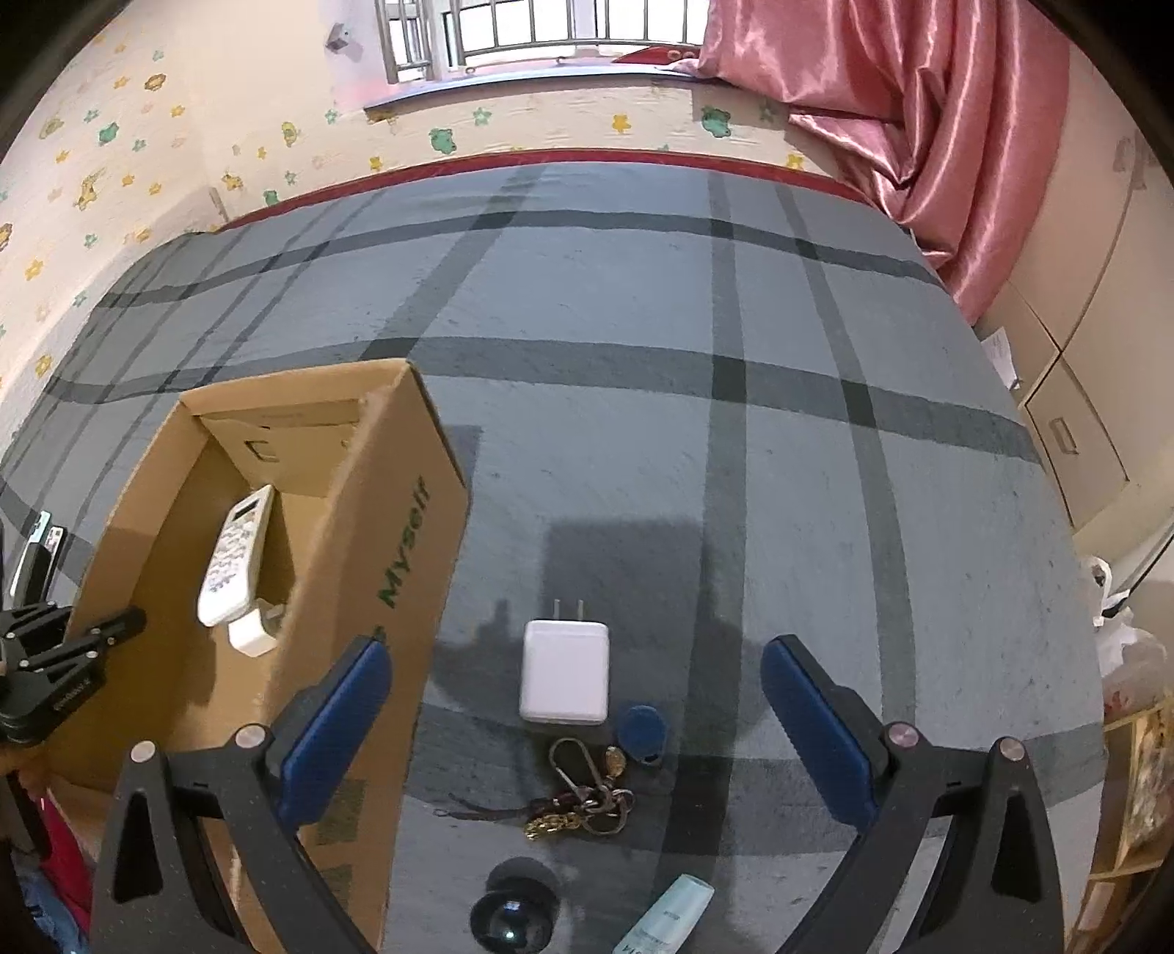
<question>If the camera pans right, does the white air-conditioner remote leave the frame later or earlier than whatever is at the centre right now?</question>
<answer>Earlier</answer>
<question>If the wrist camera were aimed at the white air-conditioner remote, which way should it pan to aim at the white charger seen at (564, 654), right or left?</question>
<answer>Right</answer>
